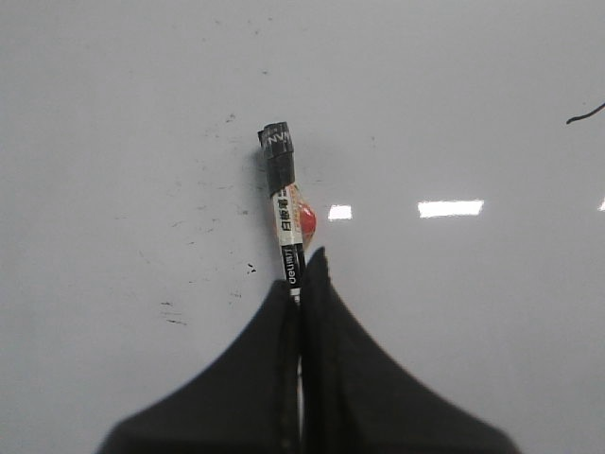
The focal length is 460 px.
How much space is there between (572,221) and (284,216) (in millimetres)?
202

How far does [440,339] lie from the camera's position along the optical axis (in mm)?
316

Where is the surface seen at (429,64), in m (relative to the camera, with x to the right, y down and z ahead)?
(0.090, -0.100, 0.331)

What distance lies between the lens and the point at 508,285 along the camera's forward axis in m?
0.318

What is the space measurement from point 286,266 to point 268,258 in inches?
1.39

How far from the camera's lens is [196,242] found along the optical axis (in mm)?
319

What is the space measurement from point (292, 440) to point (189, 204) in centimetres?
26.7

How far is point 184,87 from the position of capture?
326 mm

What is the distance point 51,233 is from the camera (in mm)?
318

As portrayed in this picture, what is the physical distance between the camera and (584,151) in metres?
0.329

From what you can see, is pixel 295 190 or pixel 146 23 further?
pixel 146 23

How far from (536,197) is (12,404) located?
38.1 centimetres

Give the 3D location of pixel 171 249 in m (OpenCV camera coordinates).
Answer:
(-0.090, 0.030, 0.319)

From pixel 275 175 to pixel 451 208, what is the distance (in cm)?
12.7

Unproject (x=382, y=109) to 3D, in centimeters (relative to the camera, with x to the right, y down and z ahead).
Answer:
(5.6, -6.8, 32.8)

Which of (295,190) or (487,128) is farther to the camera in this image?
(487,128)

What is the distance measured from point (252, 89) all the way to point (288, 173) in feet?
0.246

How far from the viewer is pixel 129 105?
0.324 metres

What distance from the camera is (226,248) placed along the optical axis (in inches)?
12.57

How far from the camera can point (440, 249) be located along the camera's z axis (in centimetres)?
32.2
